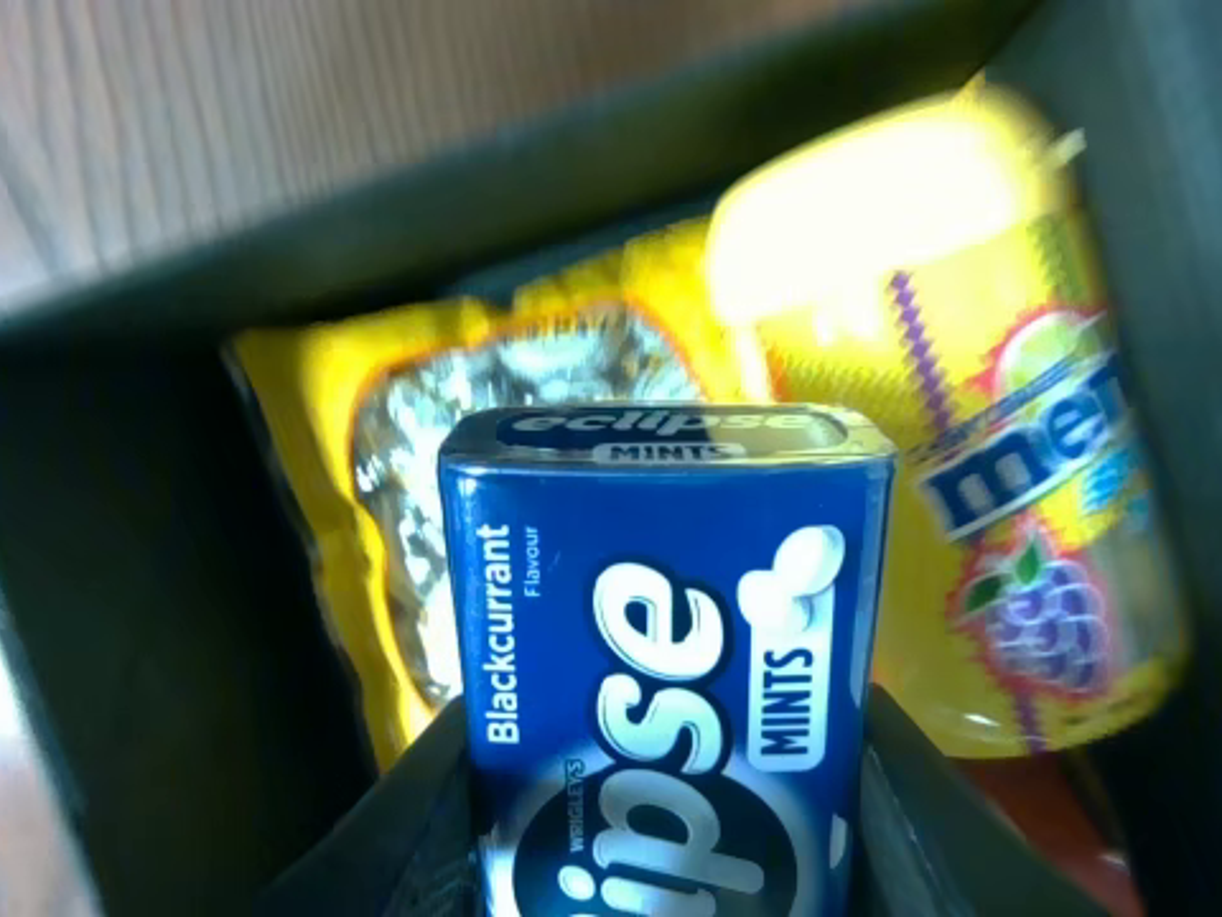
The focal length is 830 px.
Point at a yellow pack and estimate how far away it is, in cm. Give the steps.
Position in the image: (899, 263)
Edge pixels: (862, 123), (1051, 747)
Span in pixels = √((1051 - 862)² + (747 - 123)²) = 652 px
Actual span ≈ 9.2 cm
Depth = focal length × actual span / span in pixels = 830 × 9.2 / 652 = 11.7 cm
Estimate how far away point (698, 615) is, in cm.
6.8
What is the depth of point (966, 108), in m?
0.11
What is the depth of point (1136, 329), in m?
0.12
